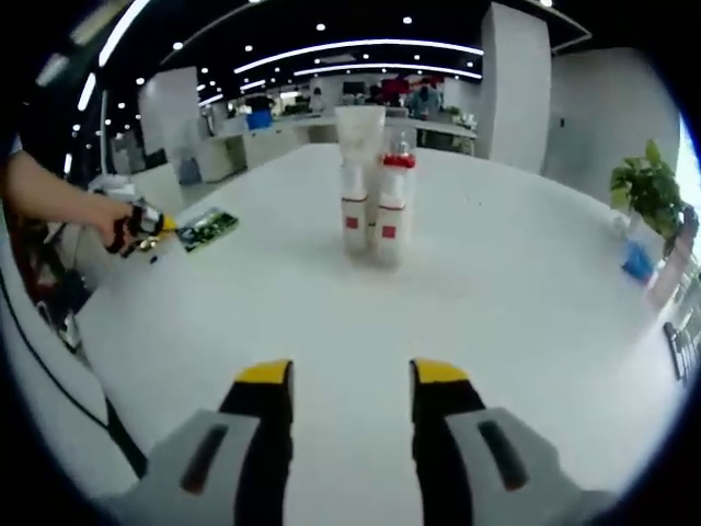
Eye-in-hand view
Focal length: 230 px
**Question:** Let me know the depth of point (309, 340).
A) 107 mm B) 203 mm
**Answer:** B

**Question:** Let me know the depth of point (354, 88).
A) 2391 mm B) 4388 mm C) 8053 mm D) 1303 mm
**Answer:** B

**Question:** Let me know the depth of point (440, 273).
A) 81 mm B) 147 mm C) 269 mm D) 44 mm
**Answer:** C

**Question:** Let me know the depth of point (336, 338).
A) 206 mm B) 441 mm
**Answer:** A

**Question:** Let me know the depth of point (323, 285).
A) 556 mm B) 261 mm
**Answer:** B

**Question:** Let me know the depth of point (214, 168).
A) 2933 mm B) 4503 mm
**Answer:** A

